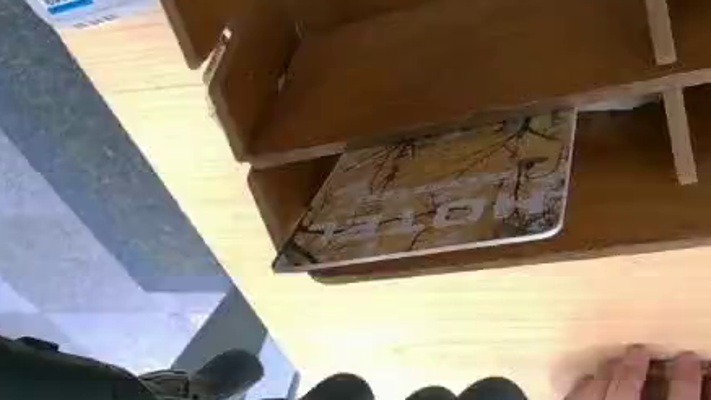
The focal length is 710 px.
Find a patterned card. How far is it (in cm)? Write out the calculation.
Position in the image: (461, 191)
Edges: (310, 209), (569, 172)
Size in the image = sqrt((569 - 310)**2 + (209 - 172)**2) = 262 px
Actual size ~ 5.5 cm
Distance from the camera = focal length * actual size / size in the image = 710 * 5.5 / 262 = 14.9 cm
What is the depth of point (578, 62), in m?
0.15
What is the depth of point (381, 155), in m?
0.17
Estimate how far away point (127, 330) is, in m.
2.16
